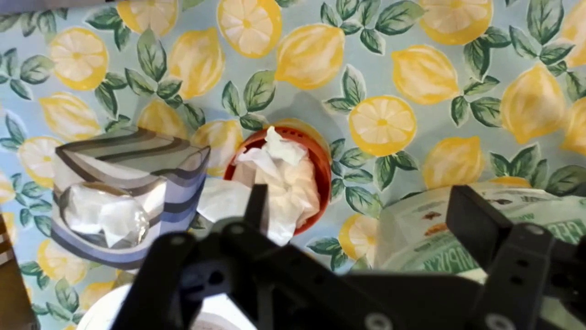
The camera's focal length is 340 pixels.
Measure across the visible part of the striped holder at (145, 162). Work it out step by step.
Physical span ≈ 16.1 cm
Opposite edges: (104, 263), (139, 128)
Span in the image = √((139 − 104)² + (263 − 128)²) = 139 px
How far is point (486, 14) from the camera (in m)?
0.366
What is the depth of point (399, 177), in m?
0.423
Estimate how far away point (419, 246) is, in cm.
26.0
